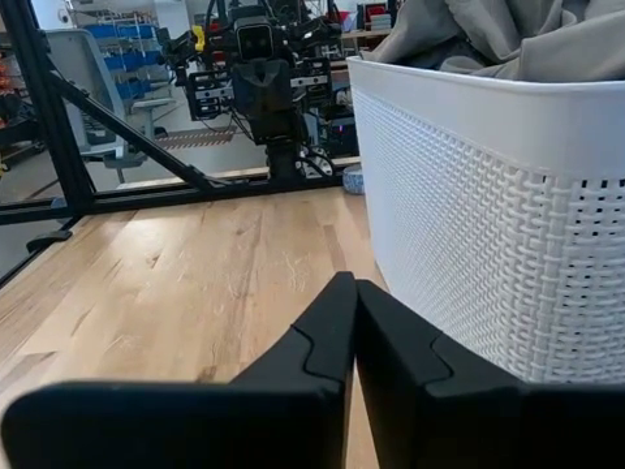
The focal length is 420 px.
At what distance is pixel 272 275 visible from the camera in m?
0.478

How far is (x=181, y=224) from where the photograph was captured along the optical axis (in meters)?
0.654

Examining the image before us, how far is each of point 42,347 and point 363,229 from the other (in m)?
0.385

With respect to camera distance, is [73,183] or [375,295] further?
[73,183]

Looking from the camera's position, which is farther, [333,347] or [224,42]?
[224,42]

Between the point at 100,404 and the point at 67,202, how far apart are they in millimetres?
822

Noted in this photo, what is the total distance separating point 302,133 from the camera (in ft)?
2.311

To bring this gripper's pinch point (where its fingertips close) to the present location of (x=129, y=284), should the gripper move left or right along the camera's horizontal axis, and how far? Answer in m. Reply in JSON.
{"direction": "left", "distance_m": 0.225}

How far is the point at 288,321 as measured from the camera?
0.396m

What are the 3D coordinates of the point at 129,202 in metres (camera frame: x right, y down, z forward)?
(-0.325, -0.057, 0.747)

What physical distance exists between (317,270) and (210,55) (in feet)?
0.993

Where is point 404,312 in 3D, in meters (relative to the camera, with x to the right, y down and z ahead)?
(0.018, 0.015, 0.083)

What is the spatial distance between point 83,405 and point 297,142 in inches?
27.71

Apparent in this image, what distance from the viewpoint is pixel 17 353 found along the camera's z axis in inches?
15.50

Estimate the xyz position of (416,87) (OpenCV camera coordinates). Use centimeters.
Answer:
(5.7, -8.0, 23.2)

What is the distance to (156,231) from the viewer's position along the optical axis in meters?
0.642

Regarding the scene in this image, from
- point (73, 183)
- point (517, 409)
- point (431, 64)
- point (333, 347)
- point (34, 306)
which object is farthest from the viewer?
point (73, 183)

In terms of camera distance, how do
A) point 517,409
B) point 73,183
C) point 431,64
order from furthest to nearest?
point 73,183
point 431,64
point 517,409

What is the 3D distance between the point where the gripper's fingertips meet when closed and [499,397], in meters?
0.071

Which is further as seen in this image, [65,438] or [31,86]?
[31,86]

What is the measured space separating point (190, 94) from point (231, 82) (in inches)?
2.13

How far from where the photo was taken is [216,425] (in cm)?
3.5

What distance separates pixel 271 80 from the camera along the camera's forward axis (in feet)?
1.683

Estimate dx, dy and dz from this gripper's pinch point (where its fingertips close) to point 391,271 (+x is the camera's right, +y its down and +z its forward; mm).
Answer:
(65, 16, 293)

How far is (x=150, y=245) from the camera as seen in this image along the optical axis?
0.592 metres

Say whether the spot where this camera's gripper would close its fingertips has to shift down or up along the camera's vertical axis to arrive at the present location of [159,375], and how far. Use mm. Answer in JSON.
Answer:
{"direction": "down", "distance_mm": 97}

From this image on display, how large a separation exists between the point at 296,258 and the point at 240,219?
175 millimetres
